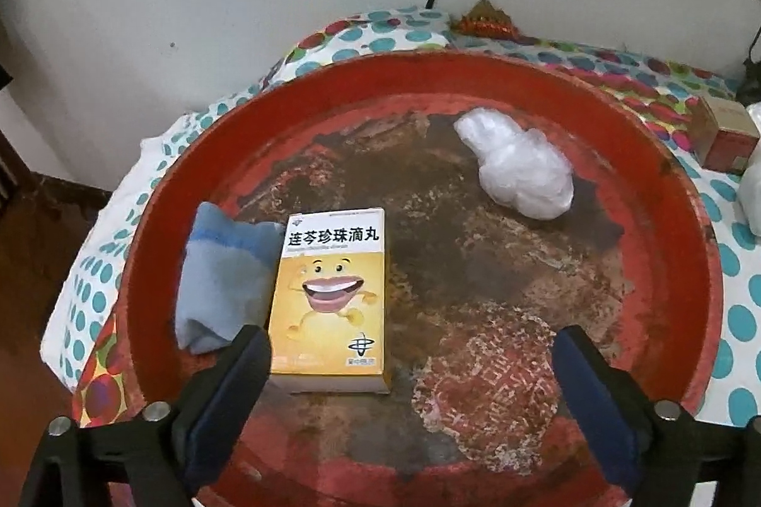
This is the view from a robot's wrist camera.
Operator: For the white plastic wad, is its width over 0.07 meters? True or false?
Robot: False
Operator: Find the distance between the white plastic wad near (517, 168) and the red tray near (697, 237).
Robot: 0.11 meters
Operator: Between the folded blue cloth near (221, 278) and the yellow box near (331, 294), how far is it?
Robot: 0.05 meters
